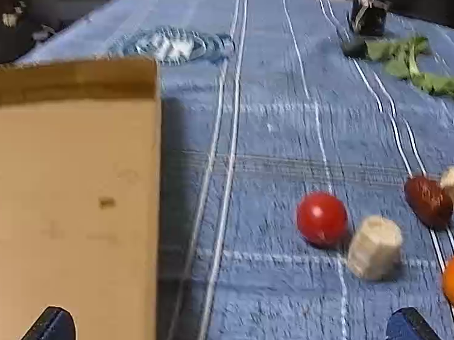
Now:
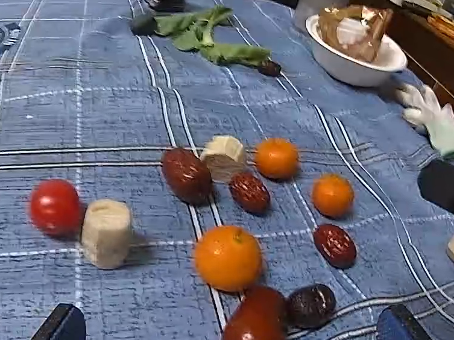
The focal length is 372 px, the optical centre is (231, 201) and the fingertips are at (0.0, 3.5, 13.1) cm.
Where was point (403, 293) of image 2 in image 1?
out of view
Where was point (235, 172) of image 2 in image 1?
out of view
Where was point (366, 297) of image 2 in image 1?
out of view
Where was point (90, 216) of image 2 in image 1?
[367, 230]
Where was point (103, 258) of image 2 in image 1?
[369, 271]
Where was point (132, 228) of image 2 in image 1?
[400, 245]
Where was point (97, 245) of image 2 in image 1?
[370, 258]
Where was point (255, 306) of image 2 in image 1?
out of view
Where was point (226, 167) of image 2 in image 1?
out of view
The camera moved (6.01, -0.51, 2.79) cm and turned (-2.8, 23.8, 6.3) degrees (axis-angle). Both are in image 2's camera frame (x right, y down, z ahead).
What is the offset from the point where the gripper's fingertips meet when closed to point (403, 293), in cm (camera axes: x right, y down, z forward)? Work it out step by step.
Same point in image 1: out of view, so can't triangulate
Depth ≈ 22.8 cm
Right of the camera ≈ 11.7 cm
Down from the camera ≈ 6.3 cm
Offset = (right, down, depth) − fingertips = (11.7, 6.3, 22.8) − (0.0, 3.5, 13.1) = (11.7, 2.8, 9.7) cm
Between the fingers? no
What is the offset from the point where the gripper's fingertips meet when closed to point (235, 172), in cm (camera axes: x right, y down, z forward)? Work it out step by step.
Same point in image 1: out of view, so can't triangulate
Depth ≈ 25.2 cm
Right of the camera = (x − centre x) × depth ÷ focal length = (235 − 231) × 25.2 ÷ 372 = 0.3 cm
Down from the camera = (y − centre y) × depth ÷ focal length = (172 − 201) × 25.2 ÷ 372 = -2.0 cm
Offset = (right, down, depth) − fingertips = (0.3, -2.0, 25.2) − (0.0, 3.5, 13.1) = (0.3, -5.5, 12.1) cm
Between the fingers? no
